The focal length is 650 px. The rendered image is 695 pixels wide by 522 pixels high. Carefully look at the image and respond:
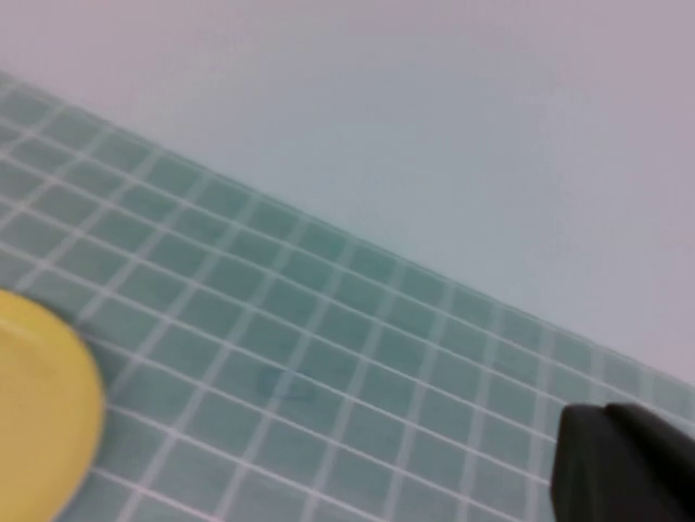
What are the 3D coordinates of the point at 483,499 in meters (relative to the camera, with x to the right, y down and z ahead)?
(0.099, 0.158, 0.454)

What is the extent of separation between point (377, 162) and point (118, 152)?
228 mm

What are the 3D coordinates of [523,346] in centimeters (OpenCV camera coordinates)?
(16.1, 6.6, 57.5)

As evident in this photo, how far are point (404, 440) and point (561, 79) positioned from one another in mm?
273

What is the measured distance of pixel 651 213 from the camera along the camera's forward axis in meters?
0.497

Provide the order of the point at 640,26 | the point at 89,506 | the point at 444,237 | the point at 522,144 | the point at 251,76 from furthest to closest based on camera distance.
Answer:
the point at 444,237, the point at 251,76, the point at 522,144, the point at 640,26, the point at 89,506

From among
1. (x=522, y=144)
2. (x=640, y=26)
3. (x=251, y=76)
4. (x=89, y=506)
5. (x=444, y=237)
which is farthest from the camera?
(x=444, y=237)

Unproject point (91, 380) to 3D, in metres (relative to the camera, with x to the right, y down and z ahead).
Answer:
(-0.150, 0.066, 0.399)

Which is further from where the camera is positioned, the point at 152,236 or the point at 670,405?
the point at 670,405

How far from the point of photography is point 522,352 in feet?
1.867

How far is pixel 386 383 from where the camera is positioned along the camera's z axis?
0.499m

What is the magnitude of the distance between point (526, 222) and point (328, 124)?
7.05 inches

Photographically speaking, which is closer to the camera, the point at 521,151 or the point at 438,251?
the point at 521,151

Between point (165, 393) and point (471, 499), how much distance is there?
8.63 inches

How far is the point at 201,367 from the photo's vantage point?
1.498 ft

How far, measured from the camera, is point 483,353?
55.3cm

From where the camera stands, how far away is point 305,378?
1.567 feet

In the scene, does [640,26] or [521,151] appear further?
[521,151]

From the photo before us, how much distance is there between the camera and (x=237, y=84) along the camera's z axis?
0.533 meters

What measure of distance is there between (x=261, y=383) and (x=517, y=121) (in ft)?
0.866

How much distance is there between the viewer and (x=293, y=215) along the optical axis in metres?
0.595

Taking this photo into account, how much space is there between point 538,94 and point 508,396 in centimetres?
23.5

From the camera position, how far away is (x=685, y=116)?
1.447ft
